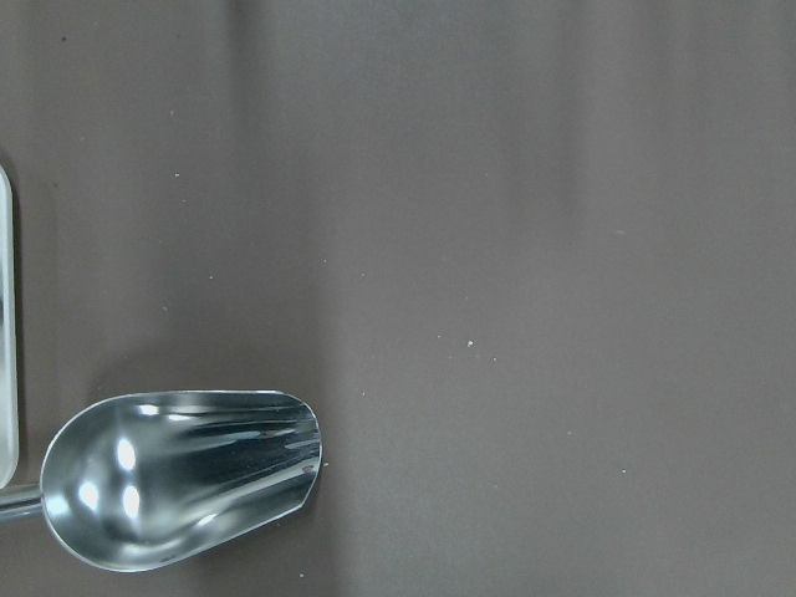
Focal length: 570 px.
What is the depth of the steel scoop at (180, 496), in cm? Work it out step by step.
Actual span ~ 9.3 cm
Endpoints: (173, 392), (185, 557)
Span in pixels = sqrt((185 - 173)**2 + (557 - 392)**2) = 165 px
Distance from the camera = focal length * actual span / span in pixels = 570 * 9.3 / 165 = 32.1 cm
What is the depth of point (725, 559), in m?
0.348
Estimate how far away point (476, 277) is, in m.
0.343
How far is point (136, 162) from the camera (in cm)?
34.4
